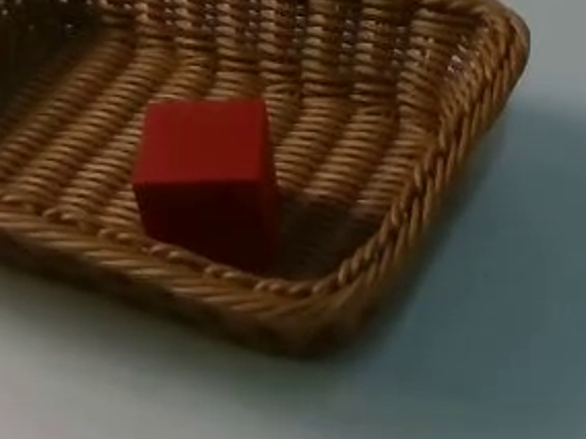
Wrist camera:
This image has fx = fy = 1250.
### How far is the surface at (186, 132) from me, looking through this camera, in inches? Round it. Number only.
21

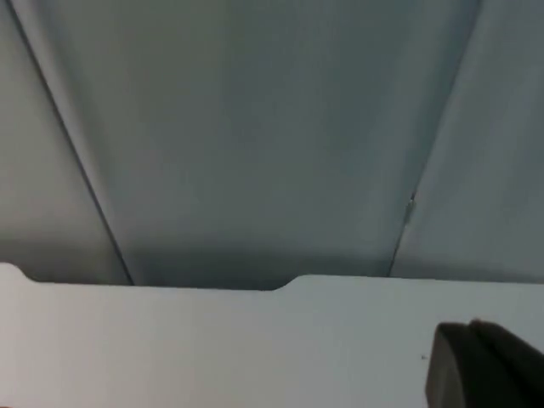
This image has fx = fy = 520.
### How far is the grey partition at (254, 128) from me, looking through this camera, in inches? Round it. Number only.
22

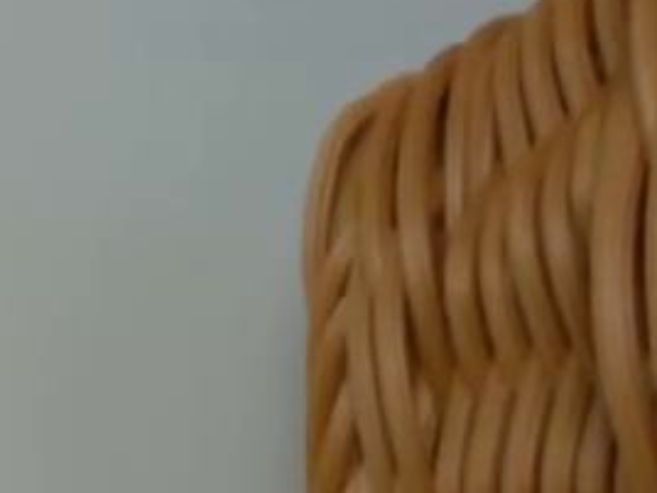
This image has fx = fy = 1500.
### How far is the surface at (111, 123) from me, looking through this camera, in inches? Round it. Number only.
9

